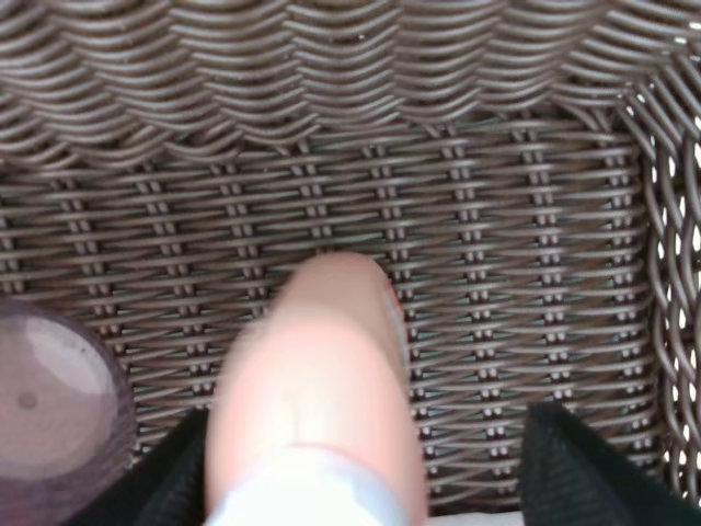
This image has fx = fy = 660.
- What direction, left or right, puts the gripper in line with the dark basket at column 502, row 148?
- Right
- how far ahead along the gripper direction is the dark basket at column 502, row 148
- 8.0 centimetres
